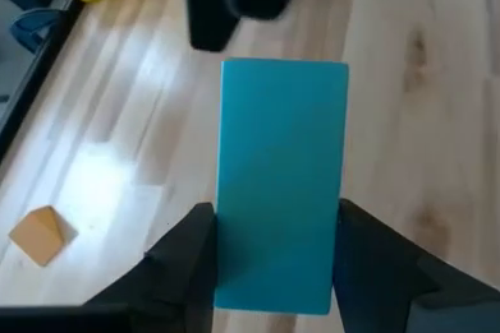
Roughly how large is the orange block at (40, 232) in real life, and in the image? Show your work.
Actual size ≈ 4.3 cm
Opposite edges: (25, 217), (59, 251)
Apparent size = sqrt((59 - 25)^2 + (251 - 217)^2) = 48 px
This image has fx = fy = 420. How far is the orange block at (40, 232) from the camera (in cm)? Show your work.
Depth = focal length * actual size / apparent size = 420 * 4.3 / 48 = 37.6 cm
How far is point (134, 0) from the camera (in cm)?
51.9
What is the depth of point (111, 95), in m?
0.44
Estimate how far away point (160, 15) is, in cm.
46.6
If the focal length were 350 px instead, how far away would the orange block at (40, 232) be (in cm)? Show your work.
Depth = focal length * actual size / apparent size = 350 * 4.3 / 48 = 31.4 cm
